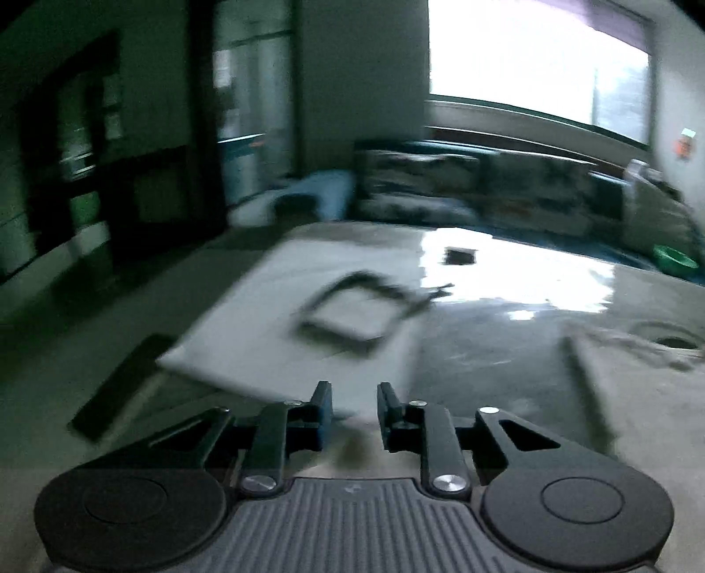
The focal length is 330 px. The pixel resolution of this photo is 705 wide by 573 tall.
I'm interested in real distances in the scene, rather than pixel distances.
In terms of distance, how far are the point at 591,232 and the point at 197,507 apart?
6.809 ft

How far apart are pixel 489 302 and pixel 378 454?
23.6 cm

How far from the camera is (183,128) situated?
191.8cm

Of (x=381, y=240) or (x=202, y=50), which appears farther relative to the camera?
(x=202, y=50)

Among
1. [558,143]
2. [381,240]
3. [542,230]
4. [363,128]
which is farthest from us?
[558,143]

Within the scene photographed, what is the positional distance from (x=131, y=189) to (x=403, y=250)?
2.758 metres

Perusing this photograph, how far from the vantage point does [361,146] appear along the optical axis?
179.1cm

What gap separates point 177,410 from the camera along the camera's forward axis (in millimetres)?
228

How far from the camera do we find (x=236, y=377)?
0.856ft

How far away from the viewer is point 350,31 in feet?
4.628

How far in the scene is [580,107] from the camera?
185.0cm

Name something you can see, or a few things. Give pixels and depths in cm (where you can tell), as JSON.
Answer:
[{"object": "white sheet", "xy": [282, 326], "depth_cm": 31.7}, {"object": "dark flat strip", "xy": [119, 388]}, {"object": "garment", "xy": [635, 388]}]

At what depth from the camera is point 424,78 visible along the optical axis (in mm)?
1520

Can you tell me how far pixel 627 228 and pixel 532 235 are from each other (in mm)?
730

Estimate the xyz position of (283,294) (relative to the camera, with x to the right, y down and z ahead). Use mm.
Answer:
(-81, -19, 364)

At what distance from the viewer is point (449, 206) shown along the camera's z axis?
1.542m

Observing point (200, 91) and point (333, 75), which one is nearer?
point (333, 75)

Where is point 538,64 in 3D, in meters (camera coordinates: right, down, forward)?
(1.468, -1.982, 1.768)
